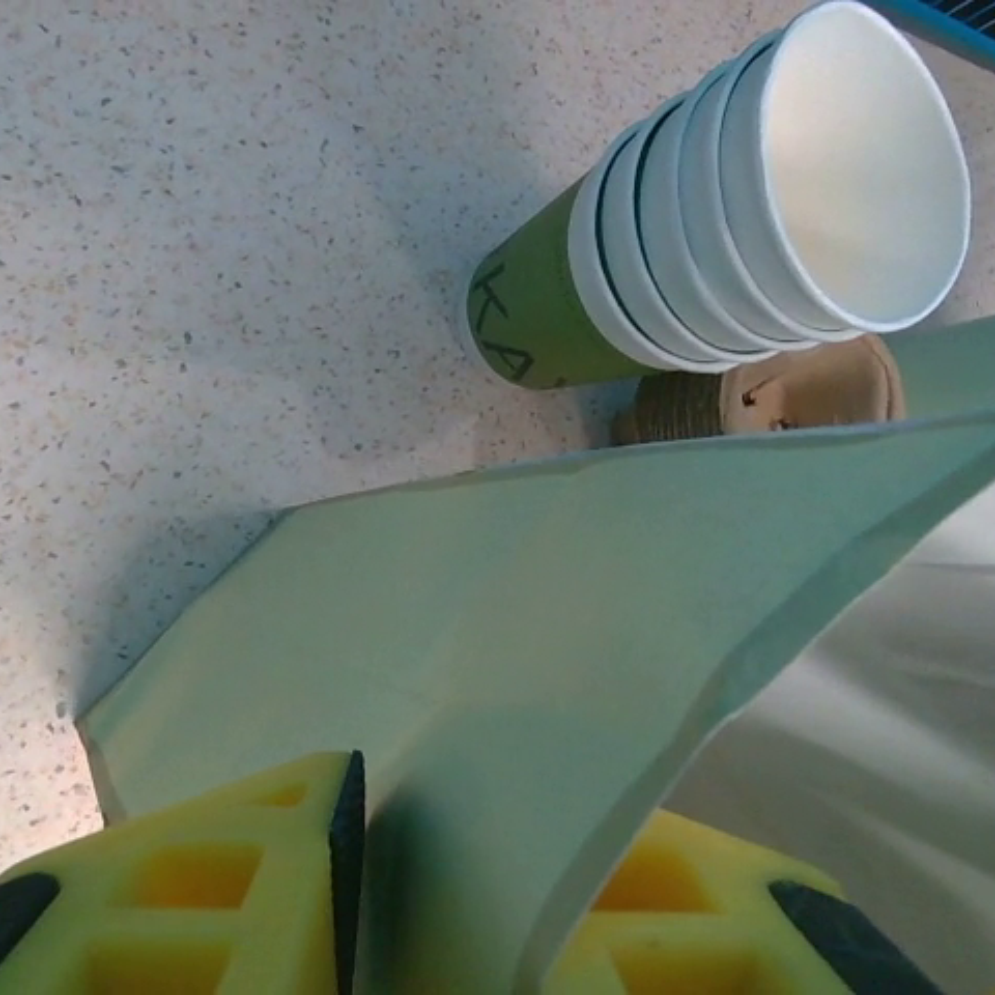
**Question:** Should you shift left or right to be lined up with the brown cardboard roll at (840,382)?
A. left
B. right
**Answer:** B. right

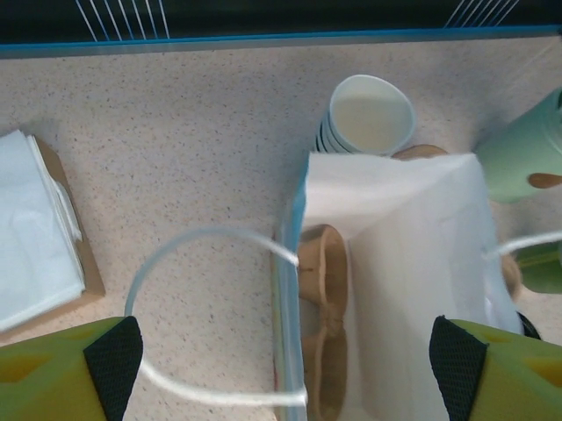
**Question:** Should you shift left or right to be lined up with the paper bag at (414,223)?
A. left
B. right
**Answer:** B. right

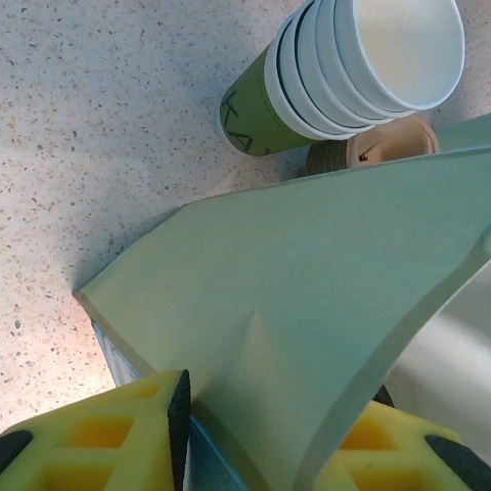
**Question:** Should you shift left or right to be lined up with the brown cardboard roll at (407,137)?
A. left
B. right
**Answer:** B. right

